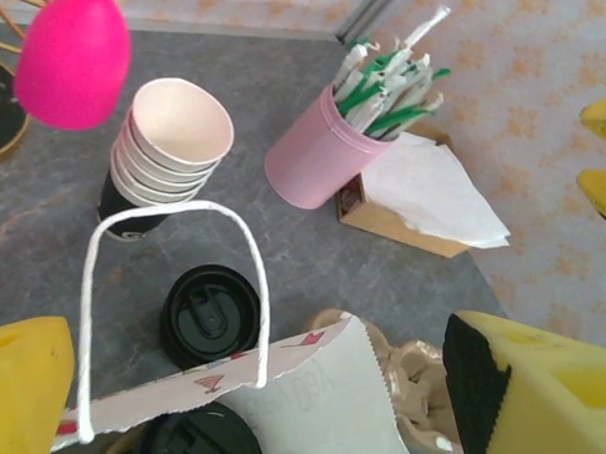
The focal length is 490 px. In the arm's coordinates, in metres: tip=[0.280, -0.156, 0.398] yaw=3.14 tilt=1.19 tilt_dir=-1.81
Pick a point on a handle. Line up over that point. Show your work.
Handle: at (86, 433)
Where the gripper would land: (94, 434)
Gap right in the image ~ -0.002 m
Gap up in the image ~ 0.000 m
Image right, in the arm's axes = (cos(yaw), sin(yaw)) = (cos(3.14), sin(3.14)) = (-1.000, 0.002)
Image up, in the arm's axes = (-sin(yaw), cos(yaw)) = (-0.002, -1.000)
Move = gap right * image right + gap up * image up = -0.002 * (-1.000, 0.002) + 0.000 * (-0.002, -1.000) = (0.002, 0.000) m
Target = tip + move = (0.280, -0.156) + (0.002, 0.000) = (0.282, -0.156) m
Distance to move = sqrt(0.002**2 + 0.000**2) = 0.002 m
Lined up before moving (within 0.02 m)? 0.002 < 0.02, so yes
